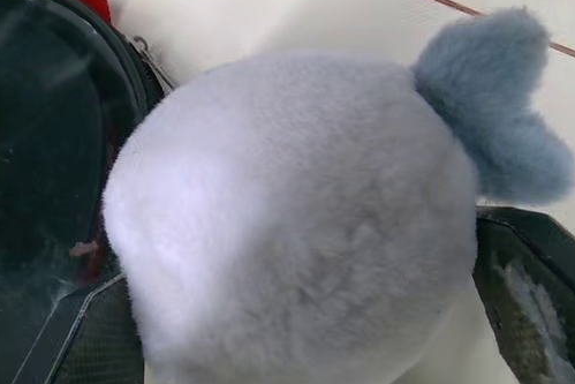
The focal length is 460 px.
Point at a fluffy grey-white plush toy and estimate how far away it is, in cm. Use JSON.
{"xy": [290, 202], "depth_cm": 6.8}
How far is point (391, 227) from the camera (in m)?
0.069
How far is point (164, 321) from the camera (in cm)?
7.7
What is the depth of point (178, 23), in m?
0.167
